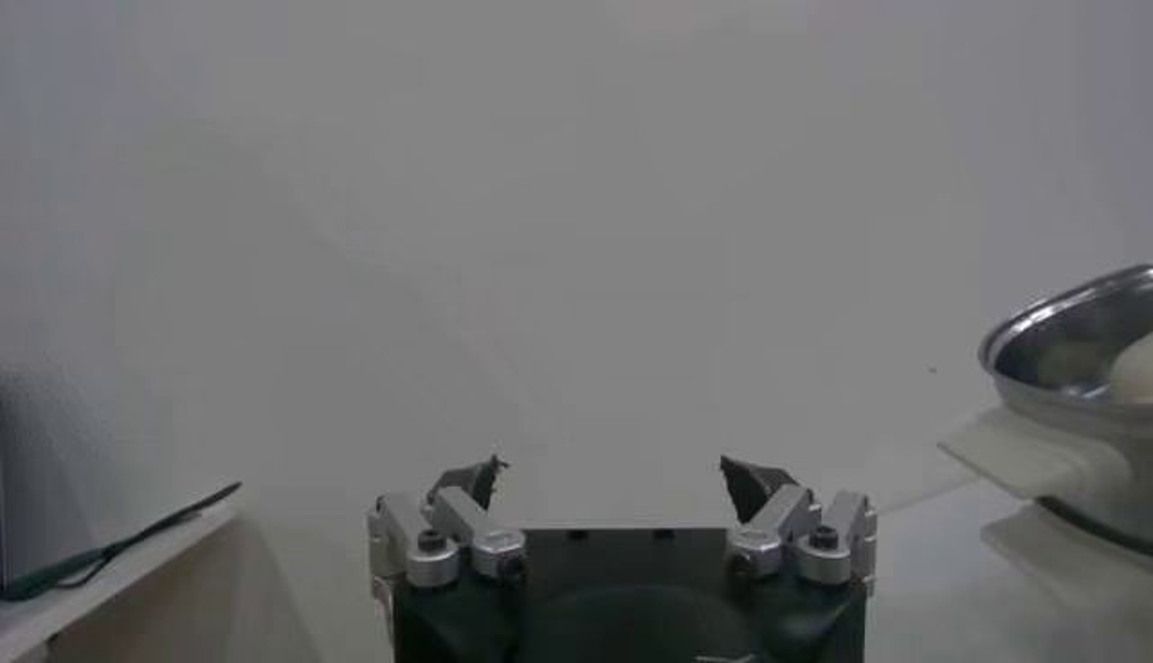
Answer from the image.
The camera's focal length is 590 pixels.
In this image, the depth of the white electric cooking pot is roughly 29 cm.
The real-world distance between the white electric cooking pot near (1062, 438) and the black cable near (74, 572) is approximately 76 cm.
